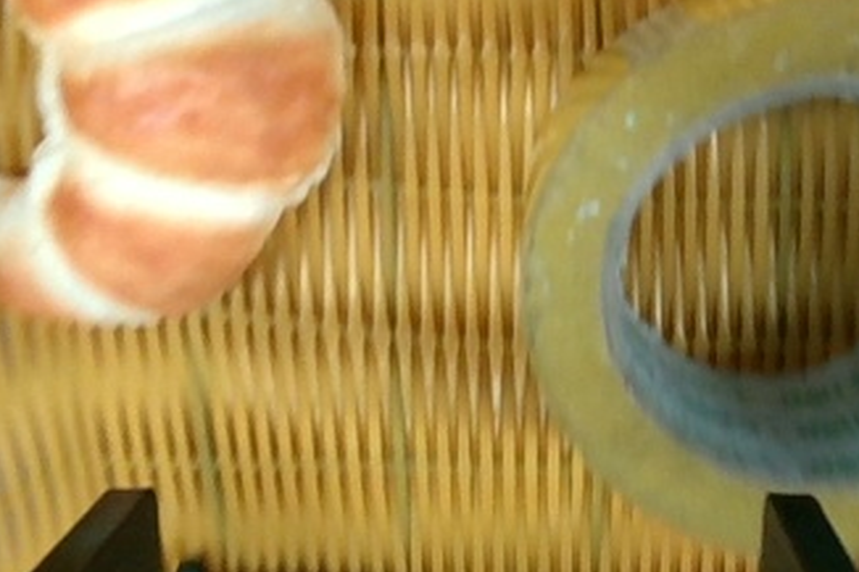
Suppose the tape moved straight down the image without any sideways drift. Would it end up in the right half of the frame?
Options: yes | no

yes

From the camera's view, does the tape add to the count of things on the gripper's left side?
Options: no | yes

no

